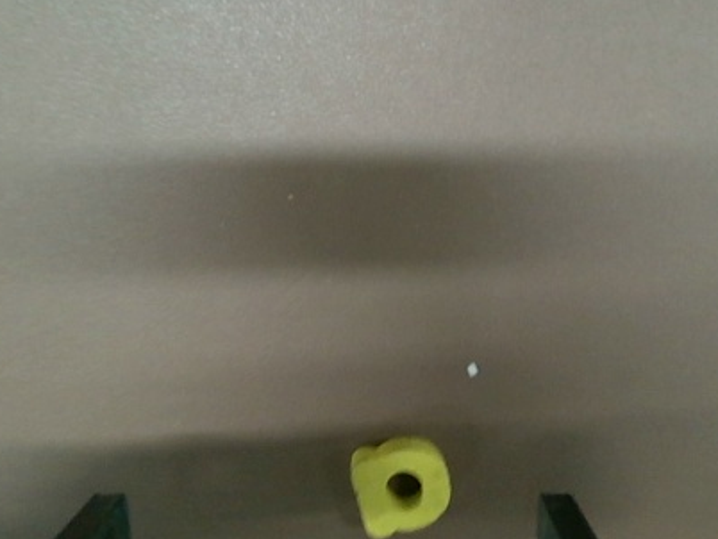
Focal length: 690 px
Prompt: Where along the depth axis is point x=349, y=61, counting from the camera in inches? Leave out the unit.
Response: 6.6

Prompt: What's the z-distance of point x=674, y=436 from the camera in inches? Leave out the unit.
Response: 7.7

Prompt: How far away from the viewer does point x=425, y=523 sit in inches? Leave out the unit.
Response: 7.5

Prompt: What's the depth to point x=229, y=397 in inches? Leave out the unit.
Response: 7.4

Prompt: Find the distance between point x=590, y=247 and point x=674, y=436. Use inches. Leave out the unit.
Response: 2.5

